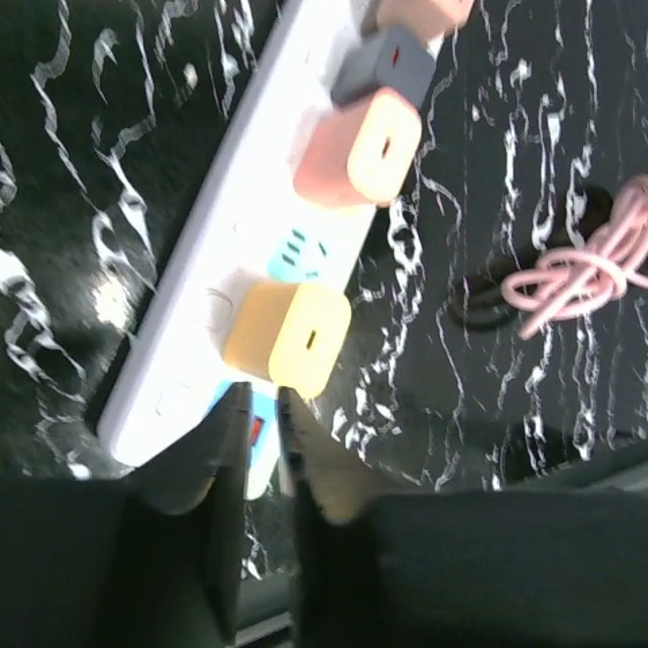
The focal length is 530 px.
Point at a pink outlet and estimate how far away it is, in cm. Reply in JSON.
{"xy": [362, 149], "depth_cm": 20.3}
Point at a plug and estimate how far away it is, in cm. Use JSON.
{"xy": [392, 60], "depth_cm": 21.8}
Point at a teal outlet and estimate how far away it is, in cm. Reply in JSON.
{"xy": [299, 262], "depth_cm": 24.3}
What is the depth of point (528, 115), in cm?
35.4
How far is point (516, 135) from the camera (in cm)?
35.0
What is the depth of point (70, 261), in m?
0.22
